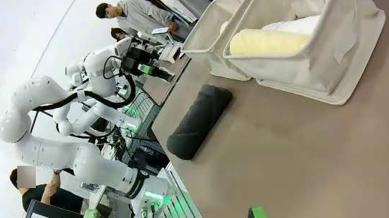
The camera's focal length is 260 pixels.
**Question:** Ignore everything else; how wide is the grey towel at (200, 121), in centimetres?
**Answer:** About 8.1 cm

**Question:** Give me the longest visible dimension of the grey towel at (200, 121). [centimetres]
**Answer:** About 21.3 cm

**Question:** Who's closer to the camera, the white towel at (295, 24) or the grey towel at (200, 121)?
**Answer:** The white towel

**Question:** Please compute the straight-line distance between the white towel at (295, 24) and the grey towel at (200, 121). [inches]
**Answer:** About 13.2 in

